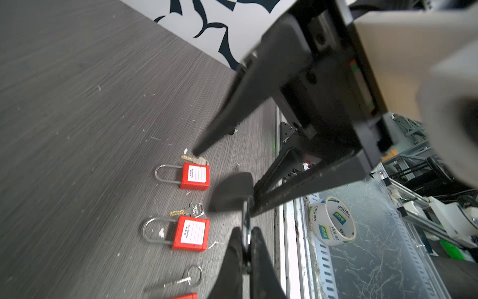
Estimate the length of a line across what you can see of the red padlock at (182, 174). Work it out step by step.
True size ≈ 3.7 cm
Endpoints: (181, 188), (183, 165)
Apparent size = √((183 − 181)² + (188 − 165)²) = 23 px
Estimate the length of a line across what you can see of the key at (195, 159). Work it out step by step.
True size ≈ 4.9 cm
Endpoints: (182, 158), (208, 161)
Apparent size = √((208 − 182)² + (161 − 158)²) = 26 px
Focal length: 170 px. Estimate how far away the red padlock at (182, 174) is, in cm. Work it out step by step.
Depth = focal length × true size / apparent size = 170 × 3.7 / 23 = 27.3 cm
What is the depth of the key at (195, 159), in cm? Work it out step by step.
Depth = focal length × true size / apparent size = 170 × 4.9 / 26 = 32.0 cm
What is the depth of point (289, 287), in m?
0.278
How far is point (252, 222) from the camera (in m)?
0.312
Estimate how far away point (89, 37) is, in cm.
36.7
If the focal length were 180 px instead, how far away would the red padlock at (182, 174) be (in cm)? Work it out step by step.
Depth = focal length × true size / apparent size = 180 × 3.7 / 23 = 29.0 cm
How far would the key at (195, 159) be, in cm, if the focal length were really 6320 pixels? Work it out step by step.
Depth = focal length × true size / apparent size = 6320 × 4.9 / 26 = 1191.1 cm
